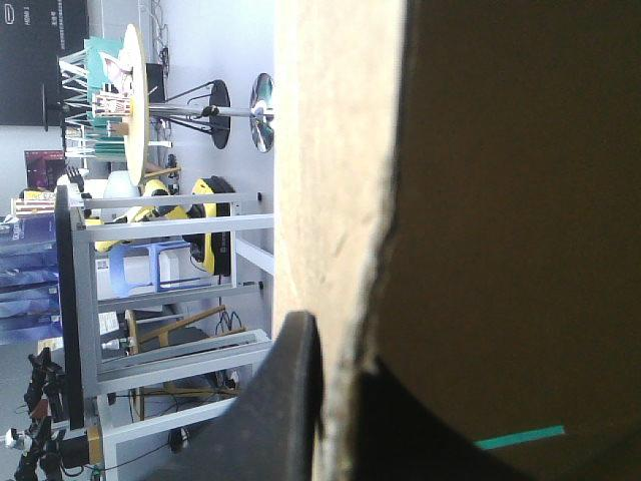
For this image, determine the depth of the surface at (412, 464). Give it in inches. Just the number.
2.4
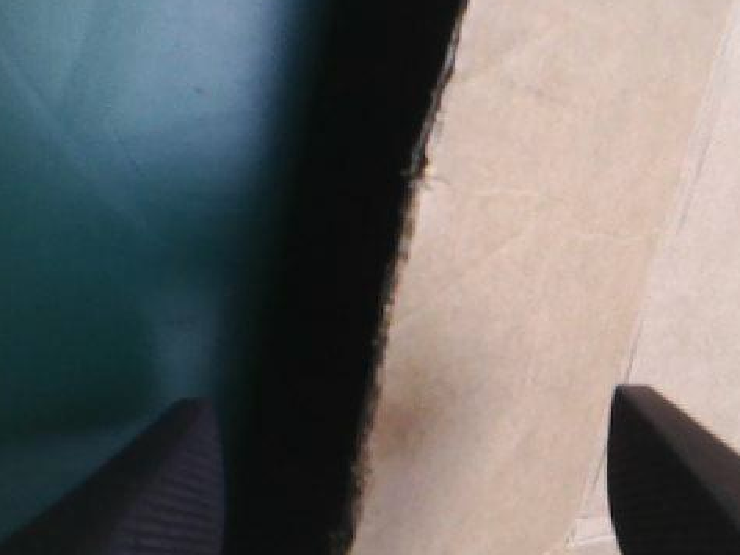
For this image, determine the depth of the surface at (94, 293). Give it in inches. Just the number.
5.2
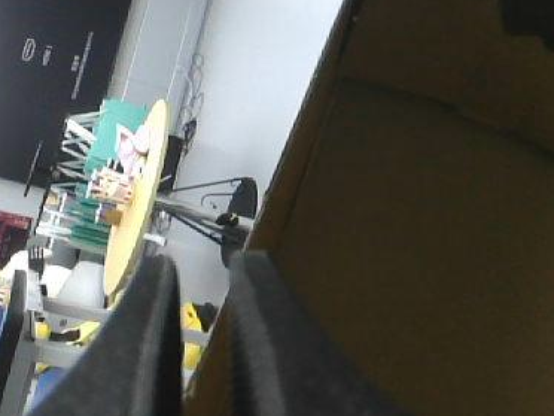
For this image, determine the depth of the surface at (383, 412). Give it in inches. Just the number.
3.1
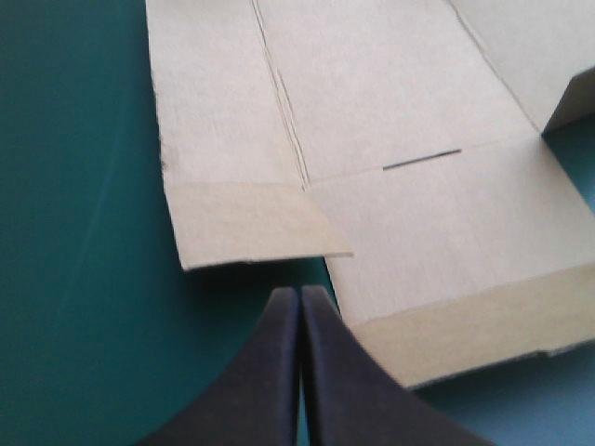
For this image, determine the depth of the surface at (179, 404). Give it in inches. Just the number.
9.9
